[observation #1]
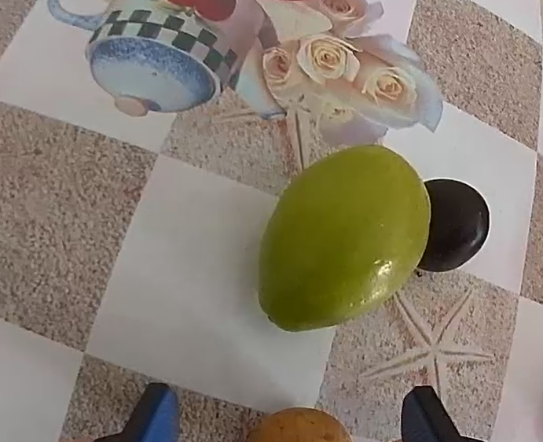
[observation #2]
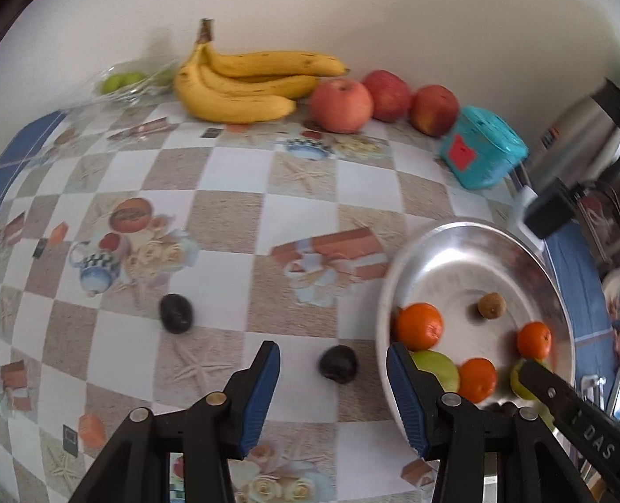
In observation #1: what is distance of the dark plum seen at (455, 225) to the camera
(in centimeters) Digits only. 13.1
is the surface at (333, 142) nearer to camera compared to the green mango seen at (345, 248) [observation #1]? No.
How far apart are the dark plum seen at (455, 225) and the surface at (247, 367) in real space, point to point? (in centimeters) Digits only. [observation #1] 7.1
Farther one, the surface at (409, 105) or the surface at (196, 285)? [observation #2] surface at (409, 105)
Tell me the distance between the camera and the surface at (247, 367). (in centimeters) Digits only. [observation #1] 12.9
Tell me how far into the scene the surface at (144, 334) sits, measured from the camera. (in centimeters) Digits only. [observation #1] 12.5
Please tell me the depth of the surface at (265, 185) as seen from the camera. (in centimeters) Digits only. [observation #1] 14.5
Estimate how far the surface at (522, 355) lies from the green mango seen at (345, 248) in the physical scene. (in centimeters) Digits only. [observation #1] 9.1
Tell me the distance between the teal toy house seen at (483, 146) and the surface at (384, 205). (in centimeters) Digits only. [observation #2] 14.0
